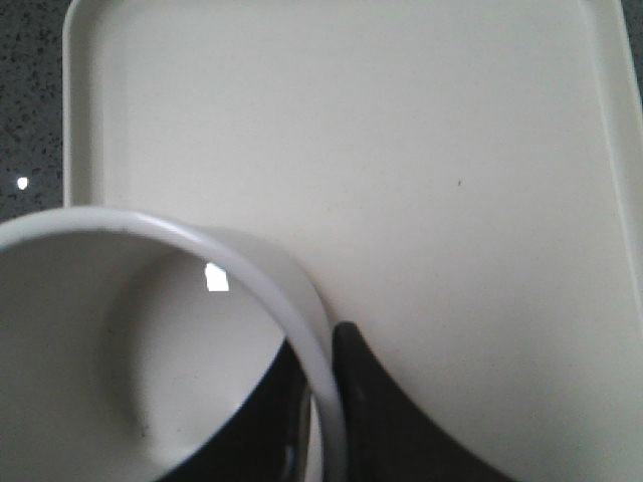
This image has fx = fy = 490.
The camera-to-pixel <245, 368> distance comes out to 179 millimetres.
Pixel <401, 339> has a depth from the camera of 189 millimetres.
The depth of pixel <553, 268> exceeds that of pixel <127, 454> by 37 millimetres.
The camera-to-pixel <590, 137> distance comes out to 204 millimetres.
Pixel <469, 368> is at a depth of 188 millimetres.
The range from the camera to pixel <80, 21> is 206 millimetres.
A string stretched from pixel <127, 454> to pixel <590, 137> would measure 209 millimetres.
